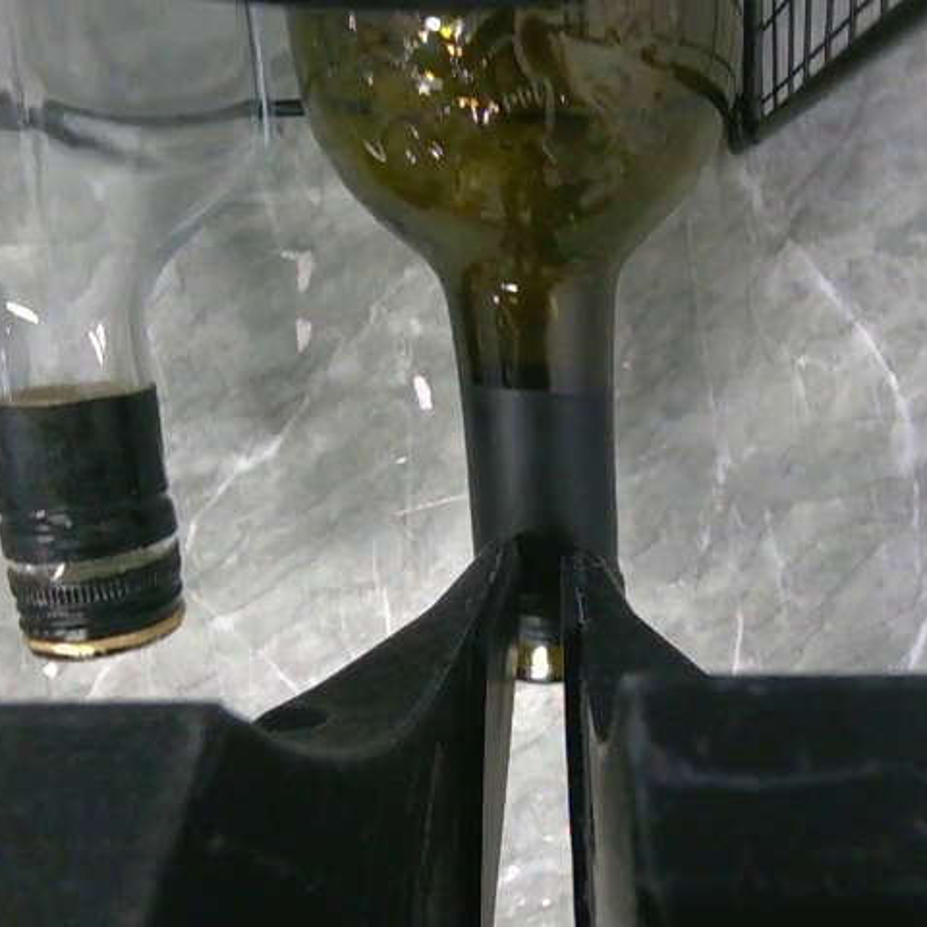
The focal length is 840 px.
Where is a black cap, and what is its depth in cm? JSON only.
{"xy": [72, 443], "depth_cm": 14.4}
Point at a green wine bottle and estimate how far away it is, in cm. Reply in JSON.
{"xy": [514, 124], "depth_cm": 12.4}
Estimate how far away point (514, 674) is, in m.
0.155
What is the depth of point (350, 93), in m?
0.130
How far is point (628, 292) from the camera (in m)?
0.198
